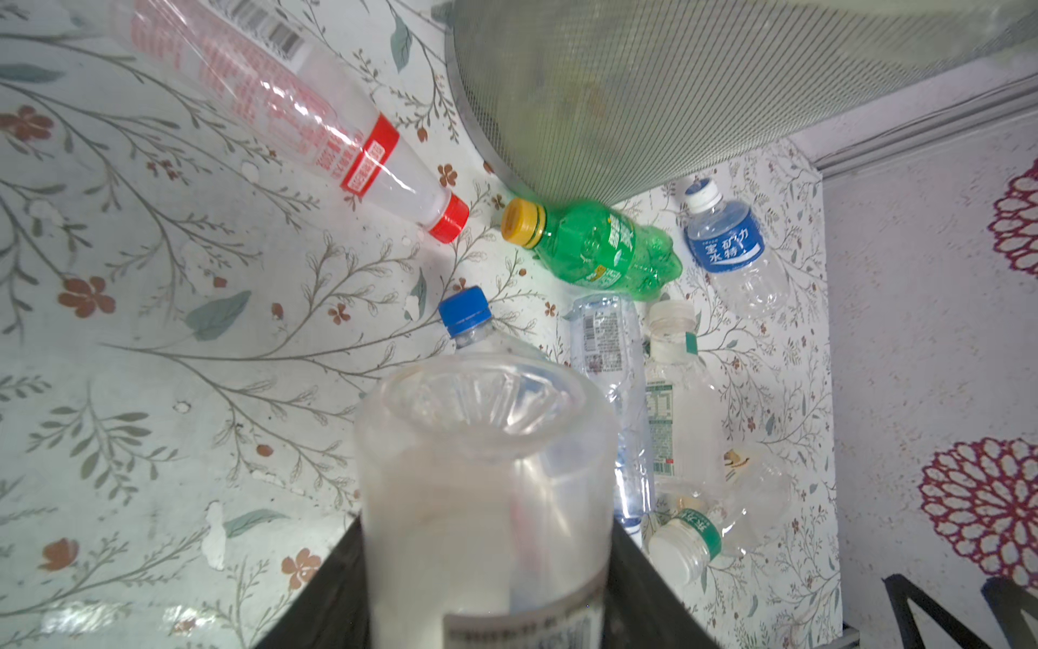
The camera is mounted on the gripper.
- the yellow cap at (524, 219) grasp width: 3.0 centimetres
- shallower of the yellow cap at (524, 219) and the blue-capped bottle at (730, 249): The yellow cap
- sensor-to-green bottle at (607, 253) distance: 26.5 centimetres
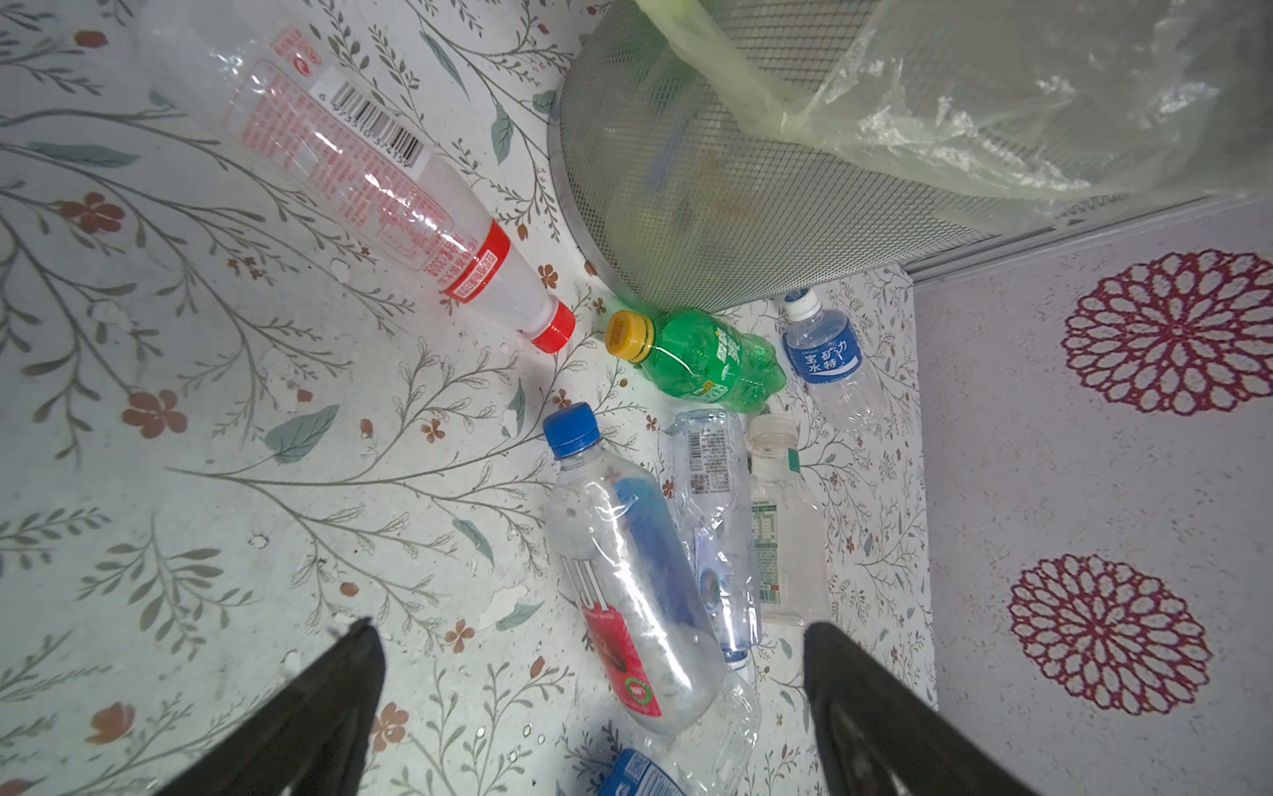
- the green bottle at (705, 363) grasp width: 5.8 centimetres
- shallower of the blue-capped bottle at (819, 341) and the red cap at (550, 341): The red cap
- sensor-to-green bottle at (705, 363) distance: 31.0 centimetres
